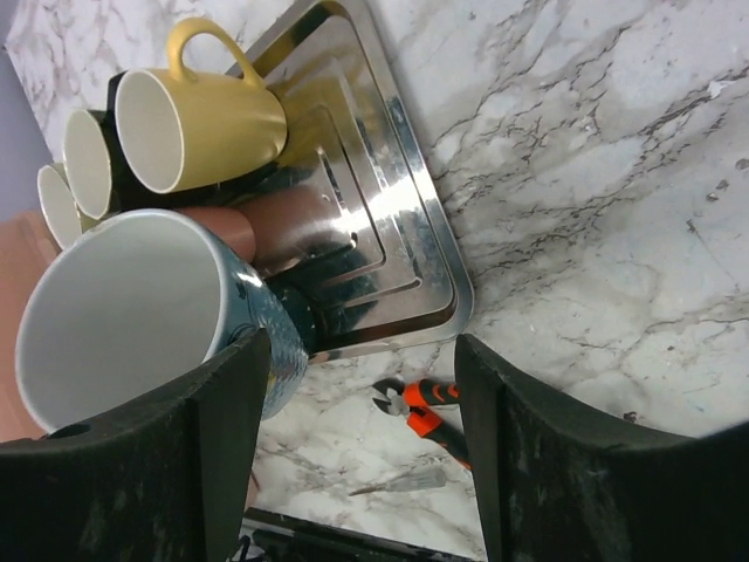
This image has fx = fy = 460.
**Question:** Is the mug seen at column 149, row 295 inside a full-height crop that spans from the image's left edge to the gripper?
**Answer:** yes

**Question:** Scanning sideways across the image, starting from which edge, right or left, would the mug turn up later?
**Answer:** right

